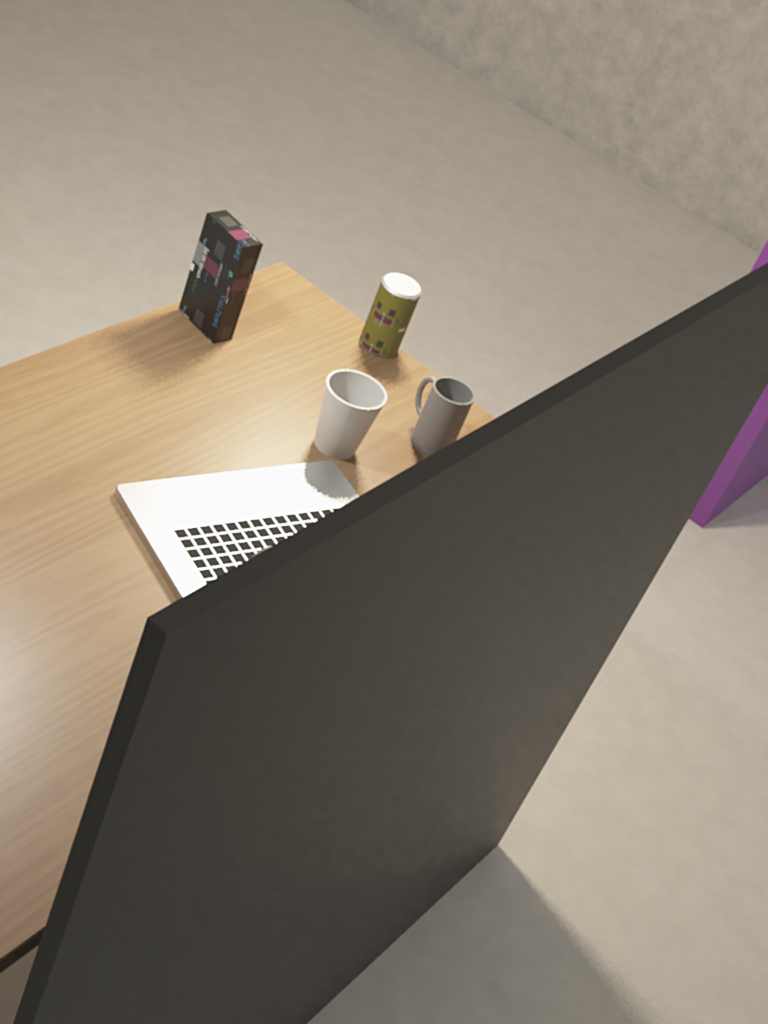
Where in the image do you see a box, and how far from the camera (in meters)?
[220, 276], 2.437 meters

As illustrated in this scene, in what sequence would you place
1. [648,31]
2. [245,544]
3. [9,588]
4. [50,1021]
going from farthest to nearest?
[648,31] → [245,544] → [9,588] → [50,1021]

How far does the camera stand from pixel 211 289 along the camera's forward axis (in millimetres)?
2459

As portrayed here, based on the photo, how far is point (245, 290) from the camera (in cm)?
245.3

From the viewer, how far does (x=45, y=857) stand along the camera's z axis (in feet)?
5.54

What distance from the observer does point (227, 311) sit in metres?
2.46

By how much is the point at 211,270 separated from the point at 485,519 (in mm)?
983

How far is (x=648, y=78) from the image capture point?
5184 mm

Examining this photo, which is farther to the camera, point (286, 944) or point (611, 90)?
point (611, 90)

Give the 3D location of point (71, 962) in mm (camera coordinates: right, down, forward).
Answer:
(-275, 397, 1440)

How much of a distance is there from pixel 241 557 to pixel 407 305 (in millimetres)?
618

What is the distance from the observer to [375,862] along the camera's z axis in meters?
2.19

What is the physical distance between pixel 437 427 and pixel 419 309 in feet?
6.19

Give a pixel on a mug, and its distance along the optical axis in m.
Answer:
(440, 413), 2.402 m

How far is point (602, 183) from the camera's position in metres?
5.22

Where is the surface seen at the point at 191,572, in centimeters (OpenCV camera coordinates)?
(-24.4, 7.7, 206.9)

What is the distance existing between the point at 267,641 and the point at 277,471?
0.97 m

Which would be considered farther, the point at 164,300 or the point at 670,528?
the point at 164,300

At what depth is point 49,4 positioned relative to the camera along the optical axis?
16.087ft
